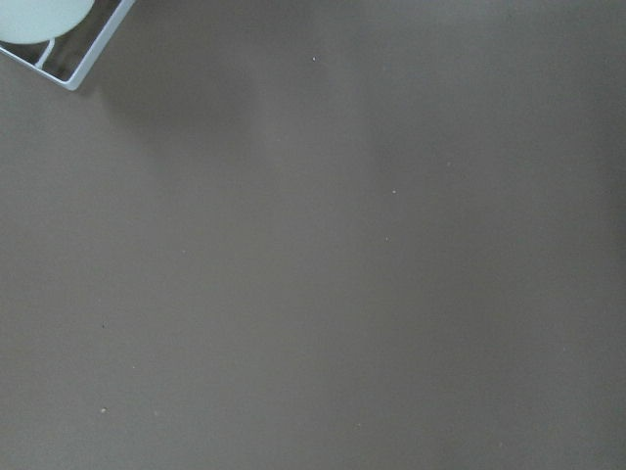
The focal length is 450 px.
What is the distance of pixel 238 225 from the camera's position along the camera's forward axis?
1.164 feet

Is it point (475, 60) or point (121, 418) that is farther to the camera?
point (475, 60)

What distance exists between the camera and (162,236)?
346 mm

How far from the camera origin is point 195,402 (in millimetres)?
344

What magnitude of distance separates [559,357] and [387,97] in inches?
10.47

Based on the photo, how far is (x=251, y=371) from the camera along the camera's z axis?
35.1 cm

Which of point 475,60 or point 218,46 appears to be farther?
point 475,60

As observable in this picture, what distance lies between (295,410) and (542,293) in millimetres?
230

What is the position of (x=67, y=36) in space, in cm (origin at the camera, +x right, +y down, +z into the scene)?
(-18.4, -15.1, 34.0)

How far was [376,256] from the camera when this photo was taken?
1.217 feet

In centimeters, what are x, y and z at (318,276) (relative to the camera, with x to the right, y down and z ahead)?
(0.4, 3.1, 36.3)

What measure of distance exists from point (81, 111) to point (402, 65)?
25.7cm

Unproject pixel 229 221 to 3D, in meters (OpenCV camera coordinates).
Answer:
(-0.065, -0.012, 0.354)

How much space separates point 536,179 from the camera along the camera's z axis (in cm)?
39.6

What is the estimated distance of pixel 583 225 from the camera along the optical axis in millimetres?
400

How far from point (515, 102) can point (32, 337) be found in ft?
1.412

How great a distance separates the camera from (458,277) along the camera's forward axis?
380 mm

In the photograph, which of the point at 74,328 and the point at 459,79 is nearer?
the point at 74,328

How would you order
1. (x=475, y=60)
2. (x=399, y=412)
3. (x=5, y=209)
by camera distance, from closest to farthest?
(x=5, y=209)
(x=399, y=412)
(x=475, y=60)

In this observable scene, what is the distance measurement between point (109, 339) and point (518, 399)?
333mm

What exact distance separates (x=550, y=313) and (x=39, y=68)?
449 millimetres

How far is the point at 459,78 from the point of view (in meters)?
0.389

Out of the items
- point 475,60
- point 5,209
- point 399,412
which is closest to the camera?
point 5,209
